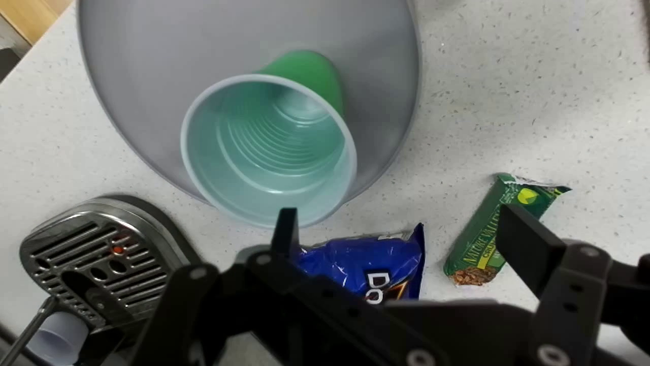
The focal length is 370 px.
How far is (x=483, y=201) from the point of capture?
1.043ft

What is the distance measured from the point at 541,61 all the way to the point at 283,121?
0.612 feet

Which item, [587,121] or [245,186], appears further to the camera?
[587,121]

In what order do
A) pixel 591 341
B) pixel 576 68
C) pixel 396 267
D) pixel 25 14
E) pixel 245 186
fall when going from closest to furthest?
pixel 591 341 < pixel 245 186 < pixel 576 68 < pixel 396 267 < pixel 25 14

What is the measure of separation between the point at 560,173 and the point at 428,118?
115mm

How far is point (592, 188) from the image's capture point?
0.976ft

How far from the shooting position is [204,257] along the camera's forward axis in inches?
16.10

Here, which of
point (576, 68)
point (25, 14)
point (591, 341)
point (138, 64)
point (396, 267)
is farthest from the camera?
point (25, 14)

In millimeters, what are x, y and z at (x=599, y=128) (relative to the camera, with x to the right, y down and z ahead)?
(199, -40, 273)

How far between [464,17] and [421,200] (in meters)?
0.150

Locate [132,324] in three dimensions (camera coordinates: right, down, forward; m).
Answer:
(-0.216, 0.156, 0.412)

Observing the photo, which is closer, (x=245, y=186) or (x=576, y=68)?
(x=245, y=186)

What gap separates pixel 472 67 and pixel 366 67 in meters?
0.075

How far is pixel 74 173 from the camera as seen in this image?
36.0 centimetres

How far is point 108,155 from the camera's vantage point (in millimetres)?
343

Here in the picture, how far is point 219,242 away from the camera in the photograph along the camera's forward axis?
0.392 metres

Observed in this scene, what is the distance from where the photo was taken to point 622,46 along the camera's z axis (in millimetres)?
244

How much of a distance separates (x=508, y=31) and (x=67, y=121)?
36.3 cm

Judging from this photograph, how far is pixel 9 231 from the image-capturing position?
426mm

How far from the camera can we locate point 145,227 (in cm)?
34.4

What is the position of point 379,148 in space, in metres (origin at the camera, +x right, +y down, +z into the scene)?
(0.042, -0.028, 0.301)

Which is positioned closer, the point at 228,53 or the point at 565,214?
the point at 228,53

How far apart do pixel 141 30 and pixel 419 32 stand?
0.653 ft
